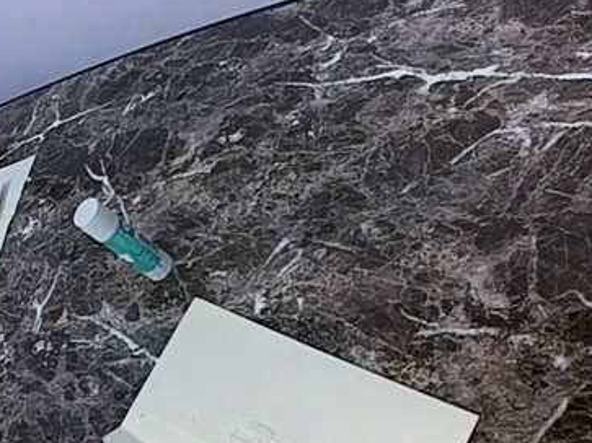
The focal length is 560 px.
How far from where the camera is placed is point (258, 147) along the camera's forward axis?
17.89 inches

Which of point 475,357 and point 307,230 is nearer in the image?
point 475,357

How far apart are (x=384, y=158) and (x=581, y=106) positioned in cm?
14.4

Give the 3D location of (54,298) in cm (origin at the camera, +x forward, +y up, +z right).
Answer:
(47.7, -7.2, -22.1)

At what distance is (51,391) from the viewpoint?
1.374 ft

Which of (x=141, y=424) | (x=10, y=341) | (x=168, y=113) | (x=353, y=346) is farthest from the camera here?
(x=168, y=113)

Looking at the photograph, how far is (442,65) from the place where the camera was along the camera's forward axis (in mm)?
408

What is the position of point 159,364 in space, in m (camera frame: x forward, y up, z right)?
(0.384, -0.103, -0.097)

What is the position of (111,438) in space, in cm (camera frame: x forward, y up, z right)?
(35.6, -15.3, -12.5)

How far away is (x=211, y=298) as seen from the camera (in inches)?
15.59

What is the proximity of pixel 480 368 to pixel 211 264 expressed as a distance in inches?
8.32

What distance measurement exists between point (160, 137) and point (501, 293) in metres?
0.354

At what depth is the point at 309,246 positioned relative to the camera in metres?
0.382

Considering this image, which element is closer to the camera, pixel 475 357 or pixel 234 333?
pixel 475 357

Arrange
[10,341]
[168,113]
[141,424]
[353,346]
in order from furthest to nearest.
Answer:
[168,113] → [10,341] → [141,424] → [353,346]

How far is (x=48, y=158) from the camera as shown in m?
0.616

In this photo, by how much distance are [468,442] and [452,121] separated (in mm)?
213

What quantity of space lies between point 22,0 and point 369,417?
25.13 inches

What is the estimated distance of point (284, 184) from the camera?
42.0cm

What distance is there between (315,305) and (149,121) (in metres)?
0.297

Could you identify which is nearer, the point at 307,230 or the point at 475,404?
the point at 475,404

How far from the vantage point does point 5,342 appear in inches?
18.84

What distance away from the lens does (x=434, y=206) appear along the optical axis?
353 mm
